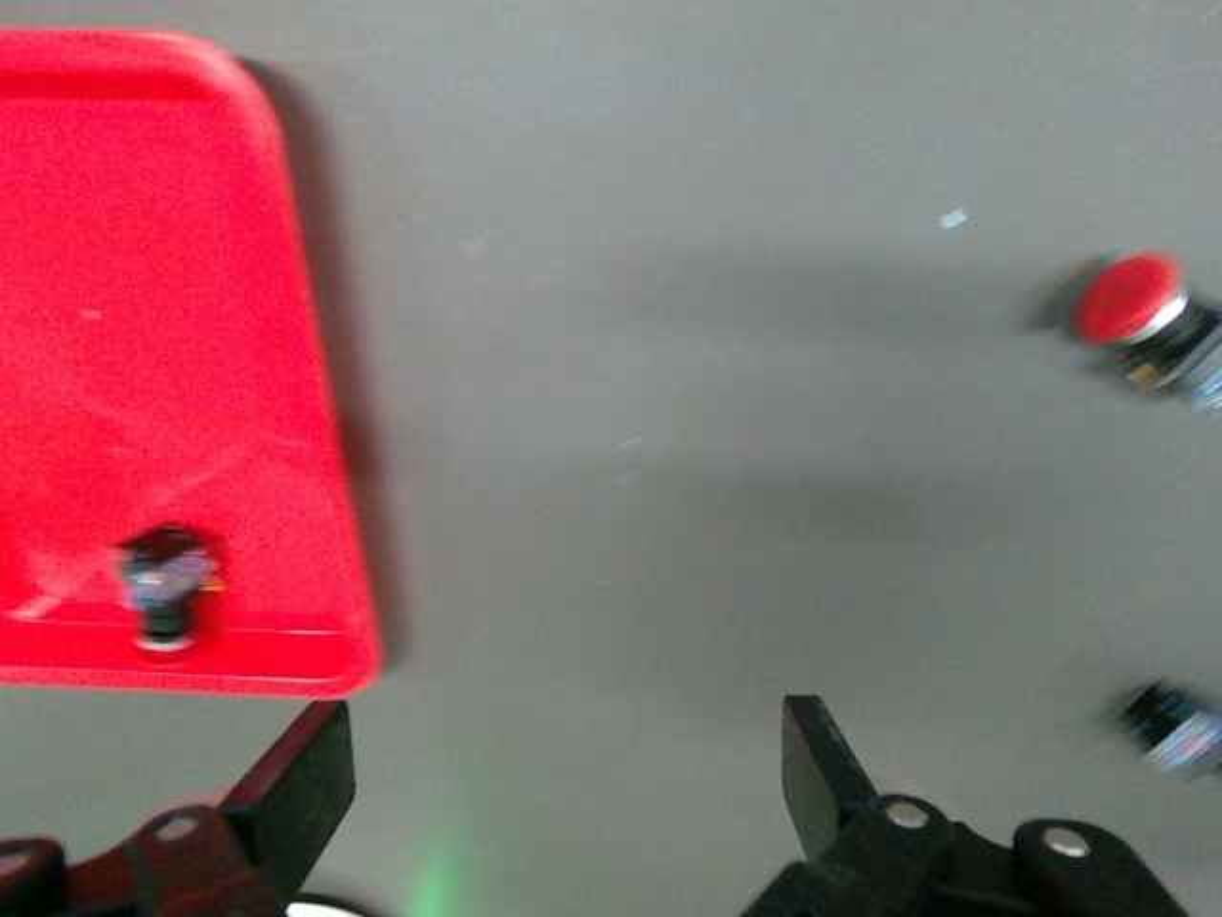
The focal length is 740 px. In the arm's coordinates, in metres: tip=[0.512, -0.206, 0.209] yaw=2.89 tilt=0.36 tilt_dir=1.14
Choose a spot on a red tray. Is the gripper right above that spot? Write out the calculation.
Red tray: at (155, 342)
Spot straight below the gripper: (624, 401)
Error right in the image ≈ -0.228 m
Error up in the image ≈ 0.030 m
Image right, in the arm's axes = (cos(yaw), sin(yaw)) = (cos(2.89), sin(2.89)) = (-0.969, 0.249)
Image up, in the arm's axes = (-sin(yaw), cos(yaw)) = (-0.249, -0.969)
Move = error right · image right + error up · image up = -0.228 · (-0.969, 0.249) + 0.030 · (-0.249, -0.969) = (0.213, -0.086) m
Goal = tip + move = (0.512, -0.206) + (0.213, -0.086) = (0.725, -0.292) m
Length of the move = √(0.213² + (-0.086)²) = 0.230 m
Lined up (within 0.02 m)? 0.230 ≥ 0.02, so no
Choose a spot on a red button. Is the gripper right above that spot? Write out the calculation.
Red button: at (1131, 300)
Spot straight below the gripper: (624, 401)
Error right in the image ≈ 0.210 m
Error up in the image ≈ 0.055 m
Image right, in the arm's axes = (cos(yaw), sin(yaw)) = (cos(2.89), sin(2.89)) = (-0.969, 0.249)
Image up, in the arm's axes = (-sin(yaw), cos(yaw)) = (-0.249, -0.969)
Move = error right · image right + error up · image up = 0.210 · (-0.969, 0.249) + 0.055 · (-0.249, -0.969) = (-0.217, -0.001) m
Goal = tip + move = (0.512, -0.206) + (-0.217, -0.001) = (0.295, -0.207) m
Length of the move = √((-0.217)² + (-0.001)²) = 0.217 m
Lined up (within 0.02 m)? 0.217 ≥ 0.02, so no
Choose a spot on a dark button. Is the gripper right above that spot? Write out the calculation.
Dark button: at (163, 585)
Spot straight below the gripper: (624, 401)
Error right in the image ≈ -0.241 m
Error up in the image ≈ -0.092 m
Image right, in the arm's axes = (cos(yaw), sin(yaw)) = (cos(2.89), sin(2.89)) = (-0.969, 0.249)
Image up, in the arm's axes = (-sin(yaw), cos(yaw)) = (-0.249, -0.969)
Move = error right · image right + error up · image up = -0.241 · (-0.969, 0.249) + (-0.092) · (-0.249, -0.969) = (0.256, 0.029) m
Goal = tip + move = (0.512, -0.206) + (0.256, 0.029) = (0.768, -0.177) m
Length of the move = √(0.256² + 0.029²) = 0.258 m
Lined up (within 0.02 m)? 0.258 ≥ 0.02, so no
